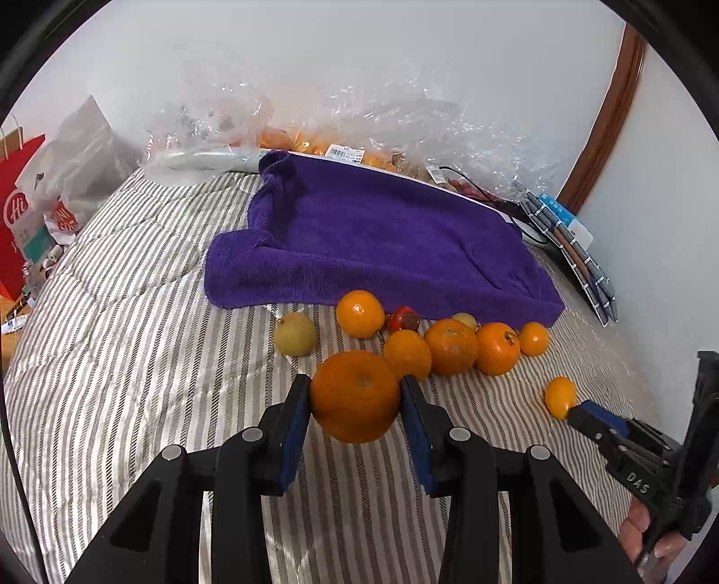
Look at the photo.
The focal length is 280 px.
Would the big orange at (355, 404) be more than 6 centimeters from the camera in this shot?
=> yes
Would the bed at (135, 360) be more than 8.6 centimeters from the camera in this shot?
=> yes
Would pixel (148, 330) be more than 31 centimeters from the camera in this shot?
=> no
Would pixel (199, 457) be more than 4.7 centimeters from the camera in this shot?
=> yes
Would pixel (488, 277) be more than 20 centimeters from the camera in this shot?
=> yes
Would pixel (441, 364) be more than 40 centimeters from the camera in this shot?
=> no
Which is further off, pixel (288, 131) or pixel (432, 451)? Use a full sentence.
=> Ranking pixel (288, 131) and pixel (432, 451) by depth, the farther comes out as pixel (288, 131).
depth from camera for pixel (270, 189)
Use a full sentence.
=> Measured from the camera, pixel (270, 189) is 22 centimeters away.
